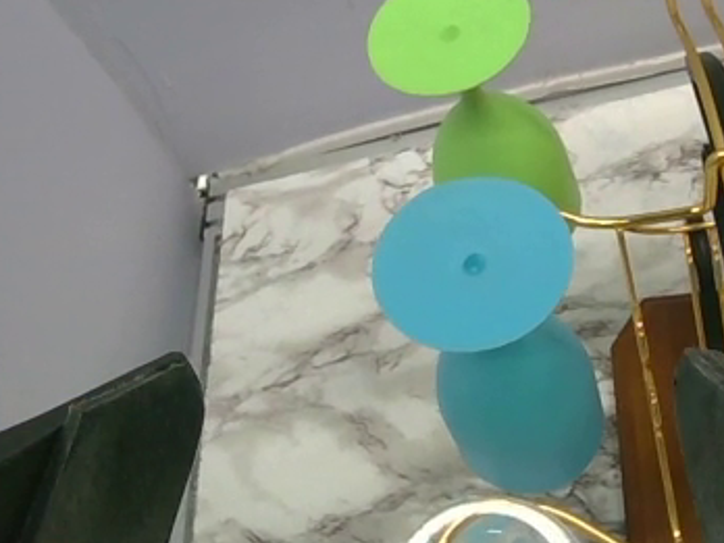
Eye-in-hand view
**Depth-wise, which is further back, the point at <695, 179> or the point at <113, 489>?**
The point at <695, 179>.

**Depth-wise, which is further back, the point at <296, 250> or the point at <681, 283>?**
The point at <296, 250>.

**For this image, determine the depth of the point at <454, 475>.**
Roughly 54.2 centimeters.

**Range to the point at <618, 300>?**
Roughly 57.1 centimeters.

